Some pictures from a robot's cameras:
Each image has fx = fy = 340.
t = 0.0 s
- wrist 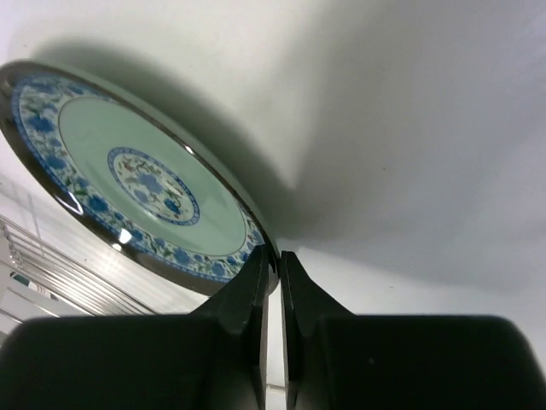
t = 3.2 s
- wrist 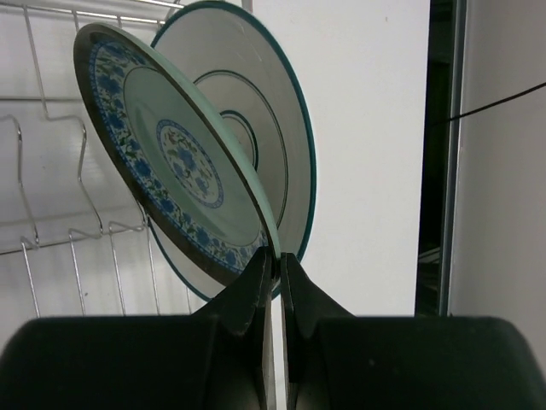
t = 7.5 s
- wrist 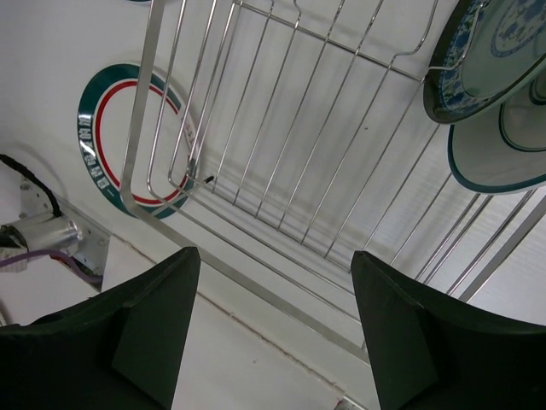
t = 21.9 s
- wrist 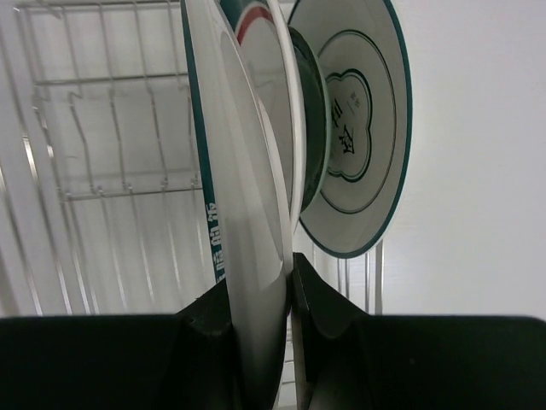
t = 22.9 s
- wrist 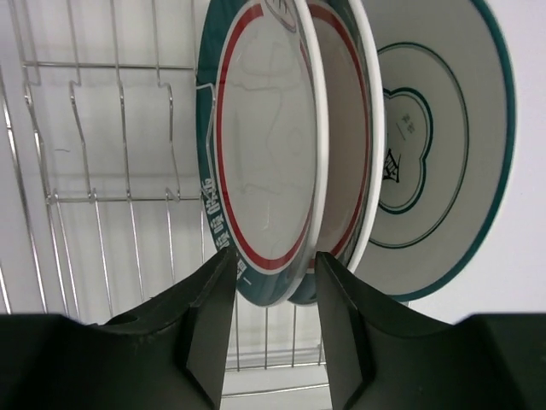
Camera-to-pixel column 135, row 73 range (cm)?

28.5

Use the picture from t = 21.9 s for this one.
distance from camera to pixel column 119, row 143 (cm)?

34.1

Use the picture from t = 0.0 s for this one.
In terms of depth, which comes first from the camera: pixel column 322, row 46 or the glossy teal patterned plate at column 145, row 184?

pixel column 322, row 46

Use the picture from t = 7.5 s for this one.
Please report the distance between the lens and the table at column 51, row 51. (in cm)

45.6

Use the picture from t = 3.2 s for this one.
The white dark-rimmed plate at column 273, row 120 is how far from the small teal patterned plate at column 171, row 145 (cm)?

6.2

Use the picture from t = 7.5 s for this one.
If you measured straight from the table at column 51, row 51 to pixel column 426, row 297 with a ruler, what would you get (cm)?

56.2

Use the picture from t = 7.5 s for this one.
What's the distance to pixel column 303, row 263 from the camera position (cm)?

40.0

